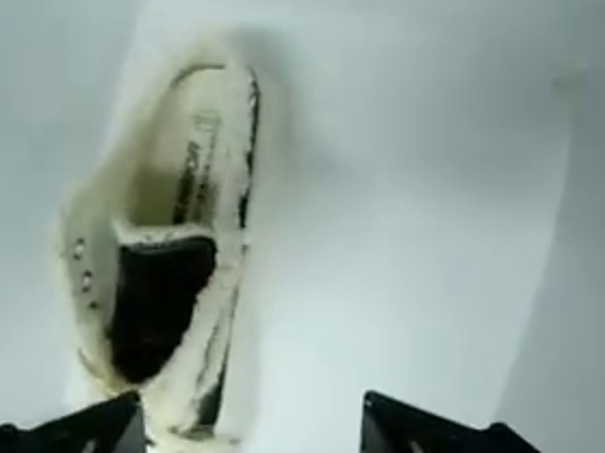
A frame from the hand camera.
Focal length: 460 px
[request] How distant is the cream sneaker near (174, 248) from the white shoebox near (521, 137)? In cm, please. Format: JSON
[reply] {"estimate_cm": 20.1}
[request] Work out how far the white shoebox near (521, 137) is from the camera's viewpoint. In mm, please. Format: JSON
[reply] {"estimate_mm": 242}
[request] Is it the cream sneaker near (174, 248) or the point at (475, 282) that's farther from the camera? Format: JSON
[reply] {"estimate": "point at (475, 282)"}
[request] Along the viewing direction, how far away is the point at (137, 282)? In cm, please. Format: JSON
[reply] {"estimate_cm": 21.8}
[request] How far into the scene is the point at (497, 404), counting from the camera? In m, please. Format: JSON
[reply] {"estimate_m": 0.248}
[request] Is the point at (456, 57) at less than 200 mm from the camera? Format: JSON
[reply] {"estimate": false}
